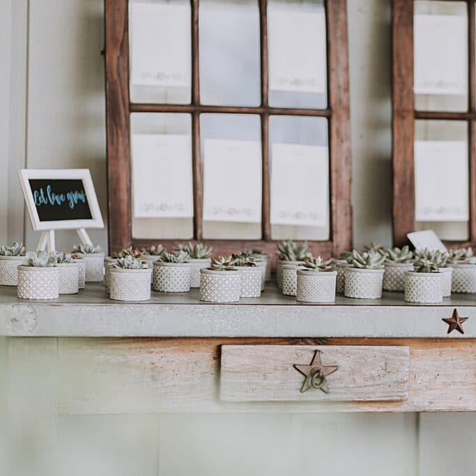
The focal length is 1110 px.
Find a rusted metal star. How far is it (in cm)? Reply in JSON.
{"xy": [316, 373], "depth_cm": 181.3}
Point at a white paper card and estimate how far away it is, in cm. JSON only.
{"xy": [162, 176], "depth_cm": 215.9}
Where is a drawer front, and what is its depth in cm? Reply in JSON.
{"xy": [314, 373], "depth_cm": 181.3}
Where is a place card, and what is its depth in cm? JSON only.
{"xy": [295, 53], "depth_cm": 220.7}
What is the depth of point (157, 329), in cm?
178.5
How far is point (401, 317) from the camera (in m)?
1.827
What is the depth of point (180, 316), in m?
1.787
